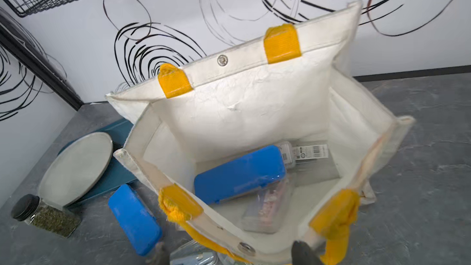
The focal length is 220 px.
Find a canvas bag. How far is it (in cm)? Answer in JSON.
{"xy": [212, 110], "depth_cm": 30.0}
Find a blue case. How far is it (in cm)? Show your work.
Pixel: (134, 218)
Endpoints: (121, 227), (148, 210)
Span in pixels = √((148 − 121)² + (227 − 210)²) = 32 px
Actual span ≈ 5.8 cm
Depth = focal length × actual span ÷ span in pixels = 220 × 5.8 ÷ 32 = 39.9 cm
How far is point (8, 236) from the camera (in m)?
0.506
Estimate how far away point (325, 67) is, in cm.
24.9
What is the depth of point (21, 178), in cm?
66.9
